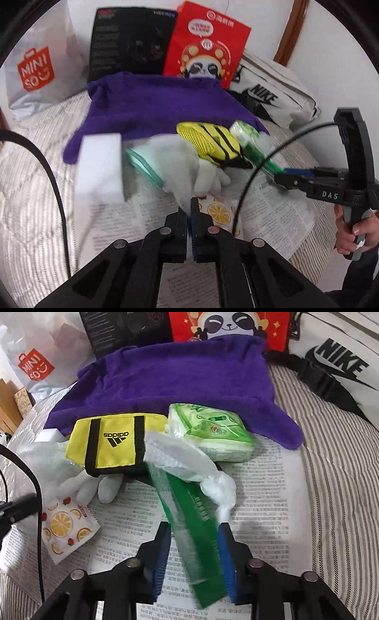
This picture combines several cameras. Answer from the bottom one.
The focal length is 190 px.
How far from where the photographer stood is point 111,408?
21.0cm

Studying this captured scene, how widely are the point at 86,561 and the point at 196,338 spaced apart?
395mm

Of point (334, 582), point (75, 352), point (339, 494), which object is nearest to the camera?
point (334, 582)

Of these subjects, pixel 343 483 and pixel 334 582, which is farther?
pixel 343 483

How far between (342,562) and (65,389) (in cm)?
60.0

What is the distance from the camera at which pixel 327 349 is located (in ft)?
0.63

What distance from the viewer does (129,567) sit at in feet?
0.23

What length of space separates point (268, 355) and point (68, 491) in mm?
382

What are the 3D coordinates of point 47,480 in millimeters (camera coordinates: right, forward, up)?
(-148, 152, -12)

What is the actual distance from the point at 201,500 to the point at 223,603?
0.260 ft

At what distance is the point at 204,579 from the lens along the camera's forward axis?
0.372 ft

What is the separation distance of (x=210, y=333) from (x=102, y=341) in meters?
0.25

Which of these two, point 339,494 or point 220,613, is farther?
point 339,494

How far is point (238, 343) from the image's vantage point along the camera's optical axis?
0.28m

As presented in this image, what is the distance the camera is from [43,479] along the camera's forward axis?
0.15m

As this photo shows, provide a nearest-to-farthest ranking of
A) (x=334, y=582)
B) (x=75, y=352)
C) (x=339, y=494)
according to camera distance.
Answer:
(x=334, y=582) → (x=339, y=494) → (x=75, y=352)

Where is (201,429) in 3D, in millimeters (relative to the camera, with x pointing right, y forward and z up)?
(10, 157, 31)

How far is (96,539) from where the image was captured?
0.15 metres

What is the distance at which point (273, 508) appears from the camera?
5.57 inches

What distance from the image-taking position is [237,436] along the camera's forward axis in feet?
0.52

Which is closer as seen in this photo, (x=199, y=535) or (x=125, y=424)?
(x=199, y=535)

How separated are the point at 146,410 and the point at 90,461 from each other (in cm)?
9.0

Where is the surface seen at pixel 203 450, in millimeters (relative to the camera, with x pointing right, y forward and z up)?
(12, 157, 13)
